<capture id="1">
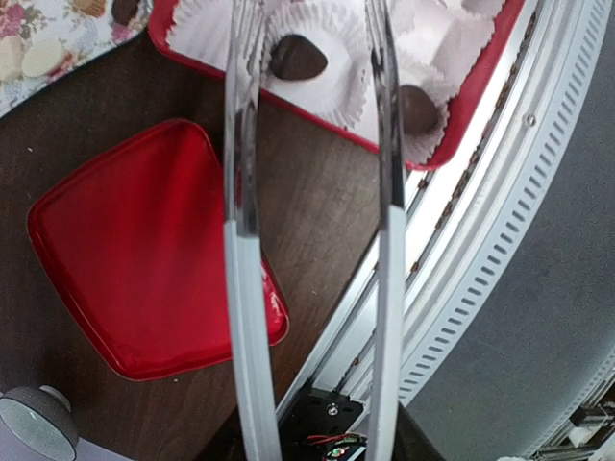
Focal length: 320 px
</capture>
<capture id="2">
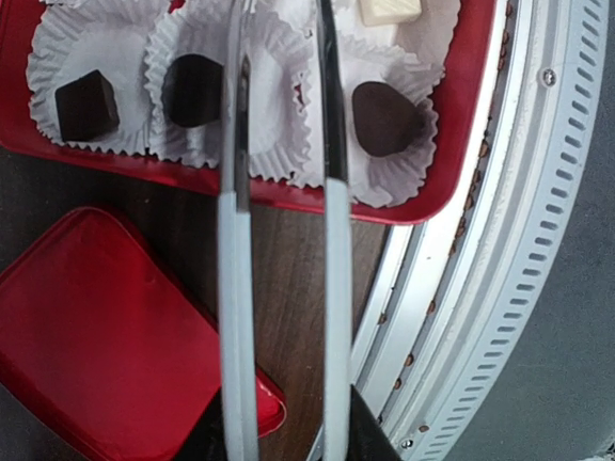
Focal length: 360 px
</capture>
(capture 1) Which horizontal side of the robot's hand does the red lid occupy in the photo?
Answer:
left
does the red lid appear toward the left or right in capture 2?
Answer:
left
